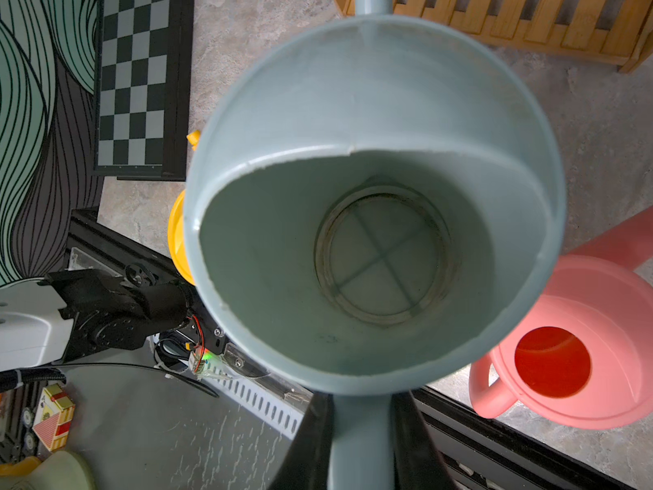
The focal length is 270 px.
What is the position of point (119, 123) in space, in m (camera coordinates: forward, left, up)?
(0.435, 0.300, 0.166)

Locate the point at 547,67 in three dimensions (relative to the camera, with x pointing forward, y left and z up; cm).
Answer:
(23.6, -20.8, 15.5)

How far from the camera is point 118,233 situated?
48.7 cm

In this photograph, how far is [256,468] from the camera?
0.391 meters

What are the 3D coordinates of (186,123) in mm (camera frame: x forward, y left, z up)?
(416, 198, 162)

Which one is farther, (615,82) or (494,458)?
(494,458)

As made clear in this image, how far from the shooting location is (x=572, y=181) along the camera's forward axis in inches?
9.21

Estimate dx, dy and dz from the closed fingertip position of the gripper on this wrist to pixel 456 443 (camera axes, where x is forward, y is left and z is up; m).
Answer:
(0.184, -0.127, -0.146)

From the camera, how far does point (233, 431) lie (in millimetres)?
407

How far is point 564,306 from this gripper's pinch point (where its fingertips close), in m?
0.138

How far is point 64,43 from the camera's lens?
18.01 inches

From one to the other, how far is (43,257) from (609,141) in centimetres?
82.4

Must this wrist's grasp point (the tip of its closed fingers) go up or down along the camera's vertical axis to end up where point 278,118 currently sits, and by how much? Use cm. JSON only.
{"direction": "up", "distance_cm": 7.3}

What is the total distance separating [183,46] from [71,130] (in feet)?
0.839

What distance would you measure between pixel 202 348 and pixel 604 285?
43.6 centimetres

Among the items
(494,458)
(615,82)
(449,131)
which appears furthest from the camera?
(494,458)

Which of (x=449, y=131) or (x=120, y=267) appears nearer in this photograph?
(x=449, y=131)

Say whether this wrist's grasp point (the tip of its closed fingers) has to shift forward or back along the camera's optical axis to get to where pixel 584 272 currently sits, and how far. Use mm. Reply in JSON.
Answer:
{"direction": "forward", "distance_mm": 47}

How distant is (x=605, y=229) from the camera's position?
8.84 inches

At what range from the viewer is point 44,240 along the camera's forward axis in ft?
1.753

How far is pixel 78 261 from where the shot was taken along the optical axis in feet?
1.741

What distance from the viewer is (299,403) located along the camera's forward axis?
357 mm

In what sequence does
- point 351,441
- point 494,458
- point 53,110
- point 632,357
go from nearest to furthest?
point 351,441, point 632,357, point 494,458, point 53,110

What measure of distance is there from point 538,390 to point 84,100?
2.295ft

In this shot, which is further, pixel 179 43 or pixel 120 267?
pixel 120 267

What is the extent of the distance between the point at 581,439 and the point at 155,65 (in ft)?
2.124

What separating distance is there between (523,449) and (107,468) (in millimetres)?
654
